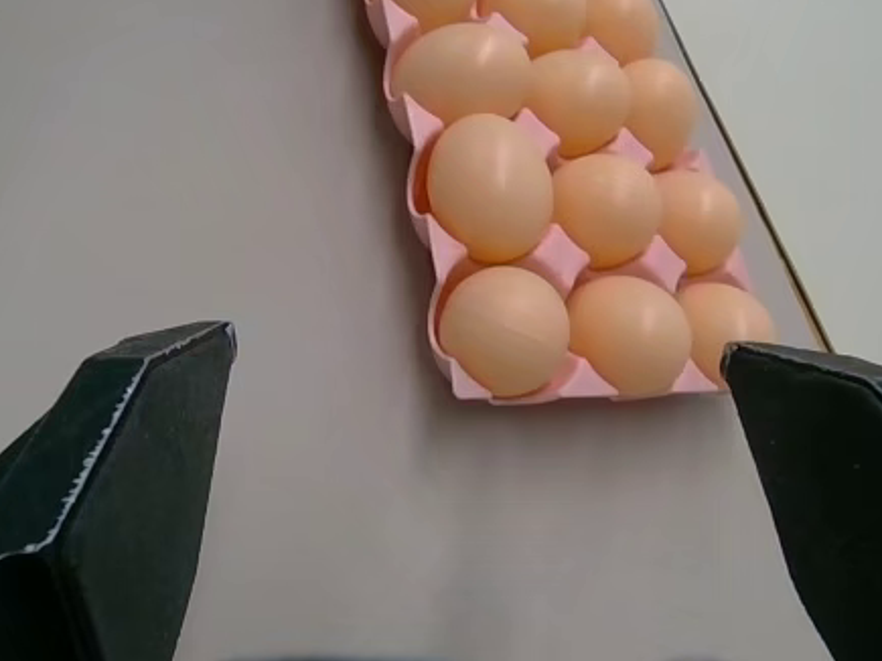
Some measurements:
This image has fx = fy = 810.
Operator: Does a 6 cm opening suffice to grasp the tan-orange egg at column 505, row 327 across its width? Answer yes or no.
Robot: yes
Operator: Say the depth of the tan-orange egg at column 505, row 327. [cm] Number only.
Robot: 22.0
